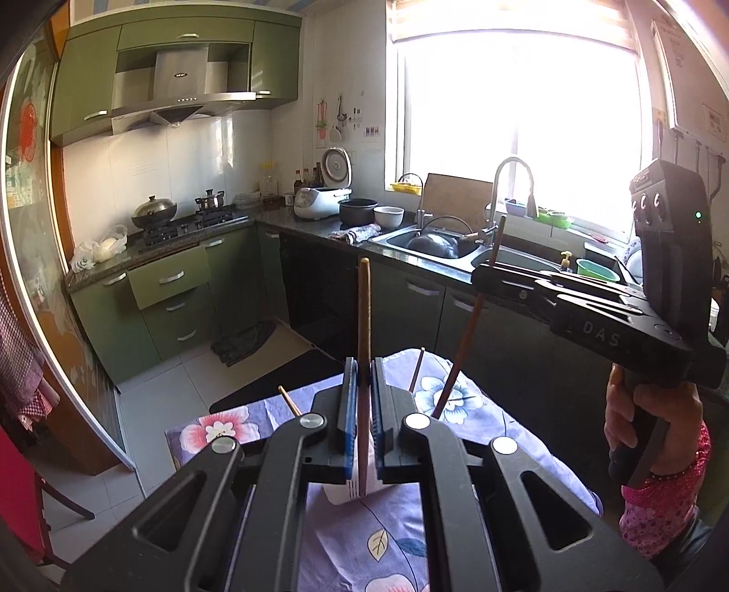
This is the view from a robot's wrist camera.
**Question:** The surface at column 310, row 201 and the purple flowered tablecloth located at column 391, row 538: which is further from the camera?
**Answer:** The surface at column 310, row 201.

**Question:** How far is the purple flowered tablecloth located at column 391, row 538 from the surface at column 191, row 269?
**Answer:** Approximately 152 cm.

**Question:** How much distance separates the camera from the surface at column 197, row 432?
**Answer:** Approximately 43 cm.

